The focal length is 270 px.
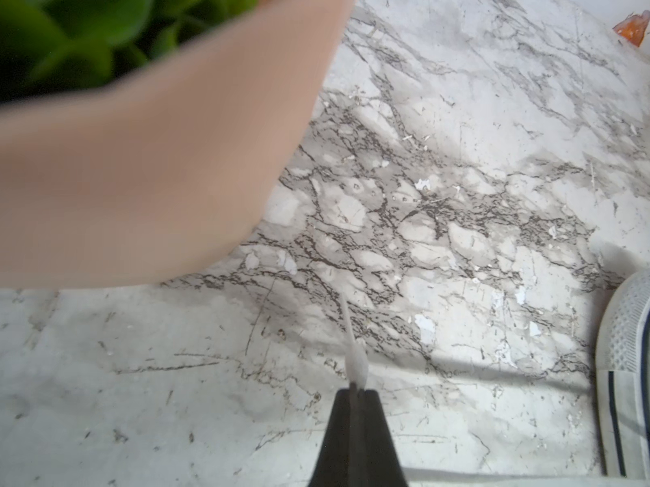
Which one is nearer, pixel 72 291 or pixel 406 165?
pixel 72 291

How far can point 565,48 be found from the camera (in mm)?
274

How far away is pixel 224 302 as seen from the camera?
0.458 ft

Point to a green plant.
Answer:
[129,169]

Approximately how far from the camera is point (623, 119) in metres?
0.267

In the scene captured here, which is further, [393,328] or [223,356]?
[393,328]

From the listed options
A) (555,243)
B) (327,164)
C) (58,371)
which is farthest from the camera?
(555,243)

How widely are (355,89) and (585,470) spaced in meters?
0.280

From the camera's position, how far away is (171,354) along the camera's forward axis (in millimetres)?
130

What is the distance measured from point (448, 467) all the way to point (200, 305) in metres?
0.152

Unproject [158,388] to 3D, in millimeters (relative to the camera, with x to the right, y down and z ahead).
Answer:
(-71, 59, 126)

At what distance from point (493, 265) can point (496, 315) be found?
0.032 m

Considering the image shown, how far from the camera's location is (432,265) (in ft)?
0.556

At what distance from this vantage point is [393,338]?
15.2 centimetres

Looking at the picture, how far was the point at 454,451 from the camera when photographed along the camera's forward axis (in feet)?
0.469

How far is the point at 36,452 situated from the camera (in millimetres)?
114

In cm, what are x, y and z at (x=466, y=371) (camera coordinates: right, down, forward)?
(8.6, 7.3, 15.6)

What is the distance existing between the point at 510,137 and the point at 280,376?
24.4 cm
